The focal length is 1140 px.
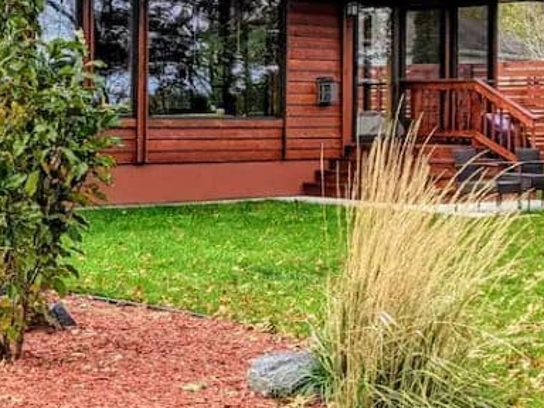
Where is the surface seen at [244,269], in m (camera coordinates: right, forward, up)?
(-0.19, 7.58, -0.43)

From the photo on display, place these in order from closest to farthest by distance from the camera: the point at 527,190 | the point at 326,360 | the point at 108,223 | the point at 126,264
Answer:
1. the point at 326,360
2. the point at 126,264
3. the point at 108,223
4. the point at 527,190

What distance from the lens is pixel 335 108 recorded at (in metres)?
13.8

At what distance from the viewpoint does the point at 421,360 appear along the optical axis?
10.4 ft

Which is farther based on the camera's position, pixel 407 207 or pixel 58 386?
pixel 58 386

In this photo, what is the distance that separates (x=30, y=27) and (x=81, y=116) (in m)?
0.44

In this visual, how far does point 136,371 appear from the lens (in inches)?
187

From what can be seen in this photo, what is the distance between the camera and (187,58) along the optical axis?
1233cm

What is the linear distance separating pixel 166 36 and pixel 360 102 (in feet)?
11.1

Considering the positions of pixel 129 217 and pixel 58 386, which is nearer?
pixel 58 386

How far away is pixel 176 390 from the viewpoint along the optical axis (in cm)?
449

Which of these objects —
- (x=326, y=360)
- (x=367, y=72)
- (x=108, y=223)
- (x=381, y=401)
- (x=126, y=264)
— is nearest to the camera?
(x=381, y=401)

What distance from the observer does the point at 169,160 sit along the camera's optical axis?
12.2m

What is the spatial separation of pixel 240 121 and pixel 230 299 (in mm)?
6513

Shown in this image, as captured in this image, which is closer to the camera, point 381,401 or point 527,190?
point 381,401

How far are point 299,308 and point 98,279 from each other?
139cm

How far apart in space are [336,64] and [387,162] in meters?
10.1

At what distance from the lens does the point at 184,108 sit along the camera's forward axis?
1236 cm

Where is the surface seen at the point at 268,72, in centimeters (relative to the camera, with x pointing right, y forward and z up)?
(-4, 1310, 150)

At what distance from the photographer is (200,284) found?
701 centimetres

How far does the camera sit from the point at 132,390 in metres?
4.44

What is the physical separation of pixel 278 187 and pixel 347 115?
142 cm

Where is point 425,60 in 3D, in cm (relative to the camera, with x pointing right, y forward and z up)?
(200, 1530, 190)
